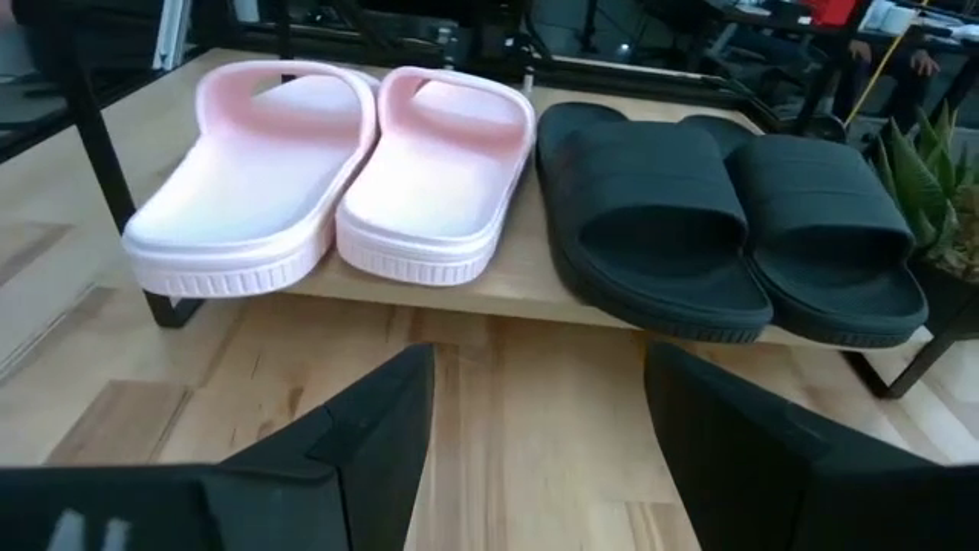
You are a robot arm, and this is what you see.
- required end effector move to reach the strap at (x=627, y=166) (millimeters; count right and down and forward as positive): [54, -20, 158]
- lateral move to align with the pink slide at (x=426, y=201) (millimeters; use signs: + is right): -49
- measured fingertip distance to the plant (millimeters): 309
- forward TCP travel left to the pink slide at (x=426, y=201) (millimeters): 156
